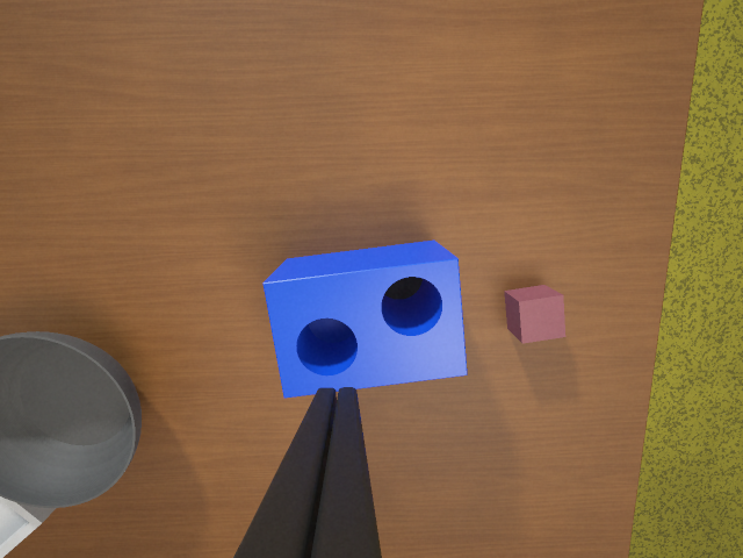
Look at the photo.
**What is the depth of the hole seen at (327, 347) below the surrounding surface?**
4.7 cm

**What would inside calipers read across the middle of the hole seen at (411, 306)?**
3.1 cm

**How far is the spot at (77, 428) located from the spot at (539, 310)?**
31.4 cm

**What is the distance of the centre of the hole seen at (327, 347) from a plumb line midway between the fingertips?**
1.9 cm

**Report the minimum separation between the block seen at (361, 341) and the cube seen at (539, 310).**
4.3 cm

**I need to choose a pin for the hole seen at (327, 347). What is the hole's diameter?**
3.1 cm

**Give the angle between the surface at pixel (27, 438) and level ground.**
48°

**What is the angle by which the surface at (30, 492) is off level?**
77°

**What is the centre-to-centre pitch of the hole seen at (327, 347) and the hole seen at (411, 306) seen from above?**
4.7 cm

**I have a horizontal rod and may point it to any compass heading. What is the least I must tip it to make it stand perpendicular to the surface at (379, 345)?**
90°

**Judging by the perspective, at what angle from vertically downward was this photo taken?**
13°

